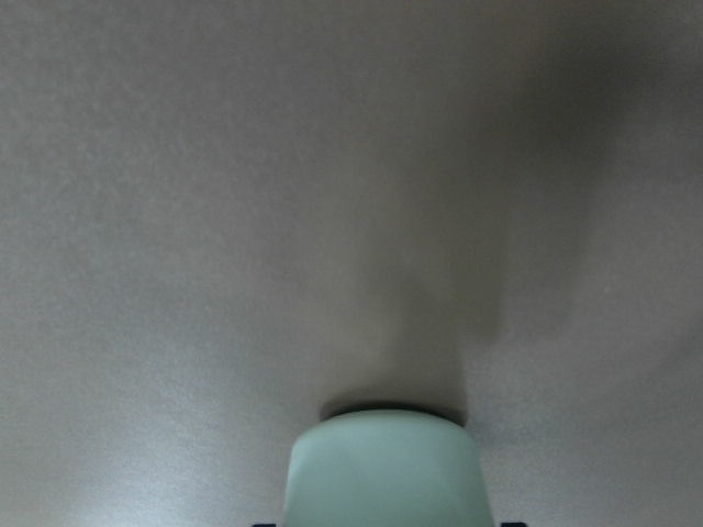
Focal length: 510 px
Say how much deeper the spot at (423, 381) sits than the spot at (168, 159).
Options: 1 inch | 2 inches
2 inches

Estimate the camera's range to the spot at (364, 143).
Options: 3 inches | 6 inches
3 inches

Is the gap between the camera and the spot at (450, 326) smaller than 2.1 inches?
Options: Yes | No
No

How much distance separates the camera from the spot at (160, 83)?
Options: 3 inches | 5 inches | 1 inch | 2 inches
3 inches

Does the camera see the spot at (20, 40) from a shorter distance than the spot at (683, 456)?
Options: No | Yes
Yes

Next, the distance between the spot at (20, 40) and the spot at (364, 143).
Options: 1 inch | 4 inches | 2 inches | 8 inches
2 inches

If I drew a straight line from the spot at (683, 456) to the spot at (160, 83), how long would it be?
Options: 5 inches | 8 inches | 3 inches
8 inches

